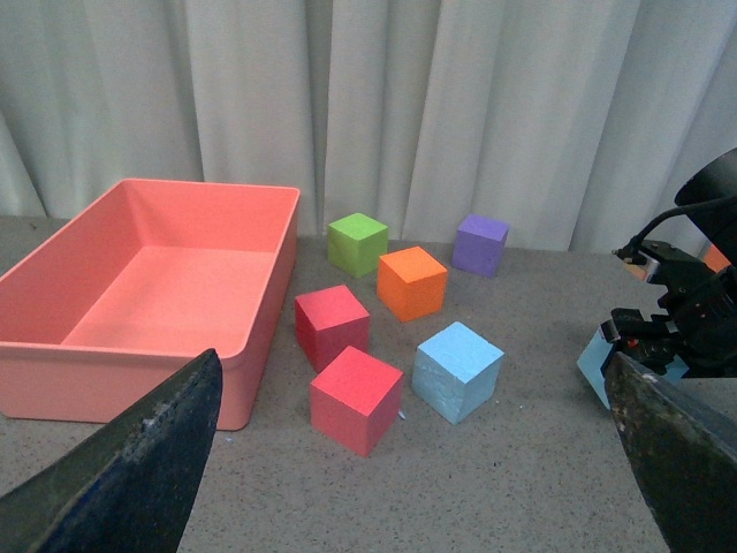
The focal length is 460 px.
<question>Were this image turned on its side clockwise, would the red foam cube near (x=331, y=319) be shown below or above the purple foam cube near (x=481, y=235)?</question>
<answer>above</answer>
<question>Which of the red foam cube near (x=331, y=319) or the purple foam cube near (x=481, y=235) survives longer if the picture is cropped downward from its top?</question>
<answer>the red foam cube</answer>
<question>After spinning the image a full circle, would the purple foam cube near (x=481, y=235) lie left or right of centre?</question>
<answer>right</answer>
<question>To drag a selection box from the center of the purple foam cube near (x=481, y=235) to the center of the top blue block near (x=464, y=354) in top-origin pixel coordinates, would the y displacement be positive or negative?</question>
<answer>positive</answer>
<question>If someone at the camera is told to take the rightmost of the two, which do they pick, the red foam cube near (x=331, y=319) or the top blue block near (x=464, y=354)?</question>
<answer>the top blue block</answer>
